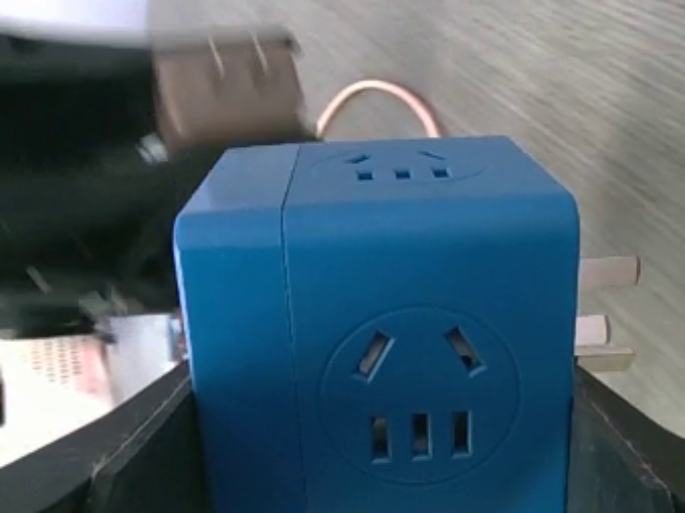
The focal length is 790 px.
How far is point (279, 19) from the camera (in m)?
0.41
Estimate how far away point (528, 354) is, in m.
0.12
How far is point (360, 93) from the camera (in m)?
0.33
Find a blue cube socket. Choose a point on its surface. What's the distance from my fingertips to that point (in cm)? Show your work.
Where the fingertips would meet: at (390, 377), depth ≈ 14.9 cm
Blue cube socket: at (382, 287), depth ≈ 11.3 cm
Ahead = object depth − fingertip depth = 11.3 − 14.9 = -3.6 cm
Right of the fingertips ≈ 0.0 cm
Down from the fingertips ≈ -1.7 cm
Straight-line distance = √(ahead² + right² + down²) = √((-3.6)² + 0.0² + (-1.7)²) = 4.0 cm
